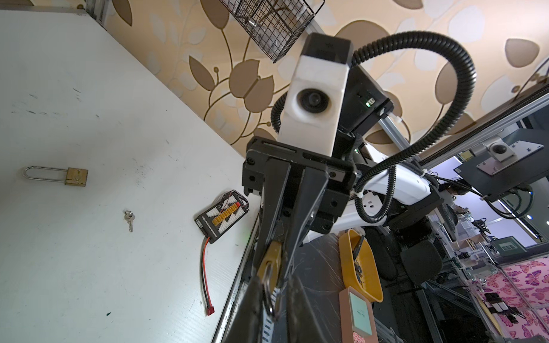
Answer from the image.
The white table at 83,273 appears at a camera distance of 30.2 centimeters.
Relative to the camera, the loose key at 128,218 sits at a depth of 37.8 centimeters.
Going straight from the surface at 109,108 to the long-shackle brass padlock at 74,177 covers 19.1 centimeters.
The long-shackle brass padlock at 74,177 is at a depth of 34.7 centimeters.
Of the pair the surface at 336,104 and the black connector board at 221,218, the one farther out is the black connector board at 221,218.
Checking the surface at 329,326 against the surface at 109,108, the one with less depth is the surface at 109,108.
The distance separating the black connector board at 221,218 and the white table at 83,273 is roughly 24.8 centimeters.
